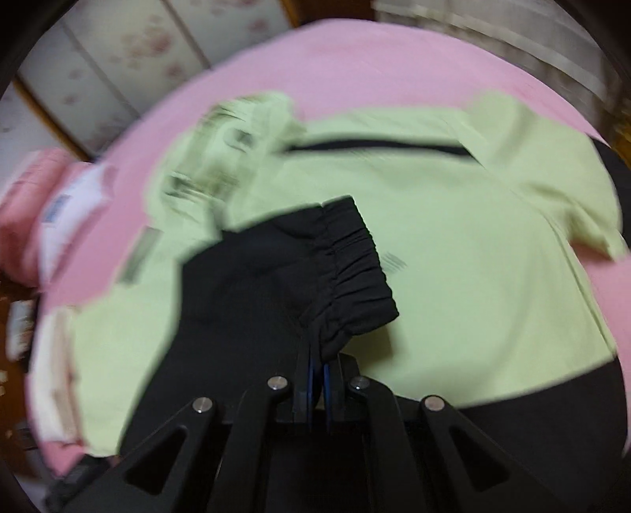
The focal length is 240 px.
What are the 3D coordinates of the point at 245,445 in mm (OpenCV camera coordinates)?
(-18, 44, 48)

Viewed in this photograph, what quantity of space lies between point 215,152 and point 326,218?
24.7 cm

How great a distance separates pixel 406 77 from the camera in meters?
0.277

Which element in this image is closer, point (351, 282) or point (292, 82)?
point (351, 282)

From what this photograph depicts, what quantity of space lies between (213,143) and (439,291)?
361 millimetres

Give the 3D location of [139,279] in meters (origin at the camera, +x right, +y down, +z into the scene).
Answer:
(-0.211, 0.011, 0.236)

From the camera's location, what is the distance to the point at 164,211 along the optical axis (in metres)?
0.262

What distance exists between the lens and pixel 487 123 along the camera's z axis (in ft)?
0.554

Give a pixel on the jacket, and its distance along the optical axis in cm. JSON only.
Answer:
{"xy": [473, 257], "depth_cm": 14.2}

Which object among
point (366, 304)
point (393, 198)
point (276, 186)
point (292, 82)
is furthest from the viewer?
point (292, 82)

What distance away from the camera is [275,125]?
25.4 cm

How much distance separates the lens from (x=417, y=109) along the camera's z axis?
9.14 inches

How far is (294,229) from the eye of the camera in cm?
14.0

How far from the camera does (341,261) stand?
0.123 m

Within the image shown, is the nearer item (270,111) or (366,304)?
(366,304)

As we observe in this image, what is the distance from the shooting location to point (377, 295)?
0.109 meters

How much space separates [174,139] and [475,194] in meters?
0.618

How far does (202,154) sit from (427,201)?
0.322 m
